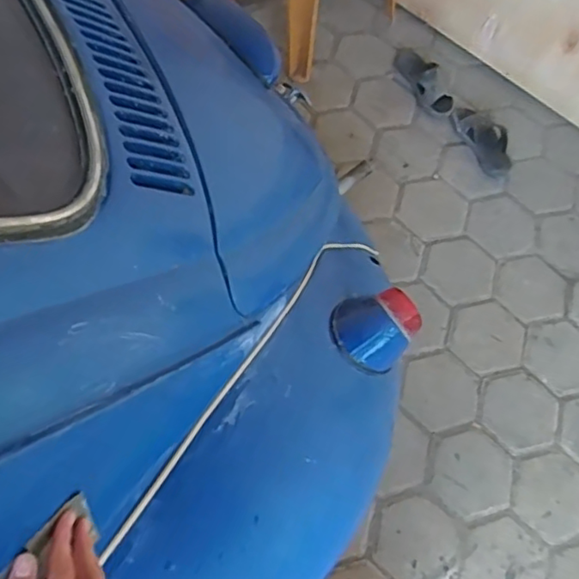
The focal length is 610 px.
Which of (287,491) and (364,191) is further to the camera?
(364,191)

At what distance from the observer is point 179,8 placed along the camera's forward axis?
2.864 feet

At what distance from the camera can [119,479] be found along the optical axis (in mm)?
563

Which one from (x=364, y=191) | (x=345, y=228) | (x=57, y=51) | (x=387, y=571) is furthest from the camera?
(x=364, y=191)

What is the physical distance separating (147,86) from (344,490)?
0.54m

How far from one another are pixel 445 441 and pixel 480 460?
0.09 meters

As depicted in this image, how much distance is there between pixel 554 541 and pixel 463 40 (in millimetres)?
1404

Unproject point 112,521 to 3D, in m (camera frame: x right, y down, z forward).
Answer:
(-0.166, 0.218, 0.573)

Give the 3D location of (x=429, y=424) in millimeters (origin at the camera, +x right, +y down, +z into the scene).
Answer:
(332, 320, 1443)

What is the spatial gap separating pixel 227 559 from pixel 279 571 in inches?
3.30

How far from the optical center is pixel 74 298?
478 mm

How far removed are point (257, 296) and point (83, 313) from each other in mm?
305

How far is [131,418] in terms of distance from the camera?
0.53 meters

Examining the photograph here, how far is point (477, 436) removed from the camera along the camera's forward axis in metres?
1.45

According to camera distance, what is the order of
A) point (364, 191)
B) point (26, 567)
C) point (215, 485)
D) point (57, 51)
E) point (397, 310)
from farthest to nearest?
point (364, 191), point (397, 310), point (215, 485), point (57, 51), point (26, 567)

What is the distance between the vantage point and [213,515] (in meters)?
0.62

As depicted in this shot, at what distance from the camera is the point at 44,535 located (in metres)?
0.47

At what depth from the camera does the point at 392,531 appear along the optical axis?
1361mm

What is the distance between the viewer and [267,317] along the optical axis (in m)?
0.78

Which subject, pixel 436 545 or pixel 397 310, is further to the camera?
pixel 436 545

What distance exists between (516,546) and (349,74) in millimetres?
1356

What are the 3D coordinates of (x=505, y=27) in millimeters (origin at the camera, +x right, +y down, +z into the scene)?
(614, -743, 1732)

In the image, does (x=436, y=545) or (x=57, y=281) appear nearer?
(x=57, y=281)
